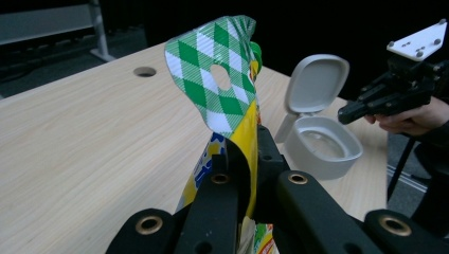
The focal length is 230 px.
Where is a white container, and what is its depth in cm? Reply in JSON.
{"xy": [309, 127], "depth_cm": 30.7}
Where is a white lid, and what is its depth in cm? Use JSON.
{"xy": [322, 70], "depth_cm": 27.5}
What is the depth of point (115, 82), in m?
0.467
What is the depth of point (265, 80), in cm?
57.2
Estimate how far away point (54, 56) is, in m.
1.697
